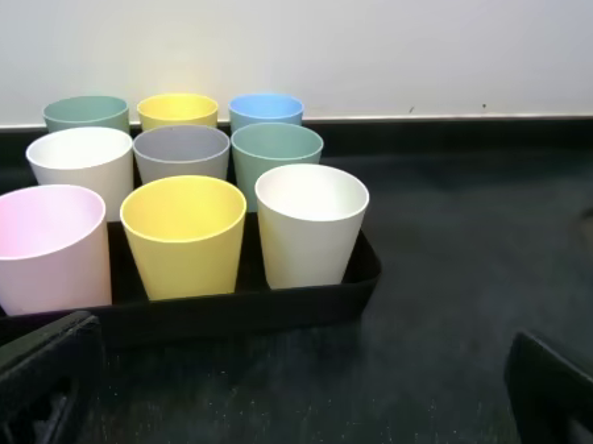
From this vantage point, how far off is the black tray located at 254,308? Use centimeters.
about 26.6 centimeters
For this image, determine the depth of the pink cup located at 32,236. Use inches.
about 10.7 inches
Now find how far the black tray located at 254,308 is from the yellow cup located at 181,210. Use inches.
about 3.3 inches
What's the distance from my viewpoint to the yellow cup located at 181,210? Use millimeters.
about 289 millimeters
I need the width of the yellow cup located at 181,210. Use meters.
about 0.063 meters
